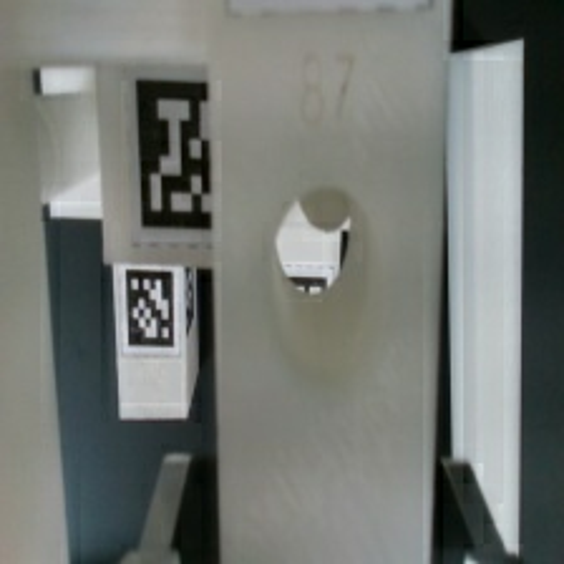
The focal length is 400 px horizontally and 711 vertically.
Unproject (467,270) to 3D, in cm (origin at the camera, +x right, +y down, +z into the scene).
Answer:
(8.2, -0.2, 18.1)

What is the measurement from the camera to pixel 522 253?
202 mm

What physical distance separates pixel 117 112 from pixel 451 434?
188 millimetres

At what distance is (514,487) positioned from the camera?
18.9 cm

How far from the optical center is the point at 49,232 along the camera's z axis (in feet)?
0.665

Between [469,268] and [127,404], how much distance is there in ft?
0.516

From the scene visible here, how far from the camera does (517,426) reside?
0.605ft

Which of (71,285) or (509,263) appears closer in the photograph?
(509,263)

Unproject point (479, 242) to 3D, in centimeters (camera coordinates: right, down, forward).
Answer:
(8.4, -0.8, 17.2)

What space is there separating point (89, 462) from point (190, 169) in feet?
0.548

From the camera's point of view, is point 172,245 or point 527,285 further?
point 527,285

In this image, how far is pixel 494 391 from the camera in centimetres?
18.2

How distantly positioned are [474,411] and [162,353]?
0.144 m

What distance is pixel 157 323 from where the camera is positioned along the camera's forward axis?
6.88 inches

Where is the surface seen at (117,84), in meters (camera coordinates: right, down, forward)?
(-0.040, -0.026, 0.094)

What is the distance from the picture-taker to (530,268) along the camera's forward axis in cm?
20.3

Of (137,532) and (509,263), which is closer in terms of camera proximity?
(509,263)

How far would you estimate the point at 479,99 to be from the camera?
0.163 metres

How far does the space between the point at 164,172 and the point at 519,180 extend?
0.482ft

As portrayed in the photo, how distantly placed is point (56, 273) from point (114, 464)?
66 mm

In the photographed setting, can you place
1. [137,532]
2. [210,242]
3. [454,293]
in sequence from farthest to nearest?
[137,532], [454,293], [210,242]

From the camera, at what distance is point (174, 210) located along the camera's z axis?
0.099m

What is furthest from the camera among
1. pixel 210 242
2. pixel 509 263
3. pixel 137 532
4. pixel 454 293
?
pixel 137 532
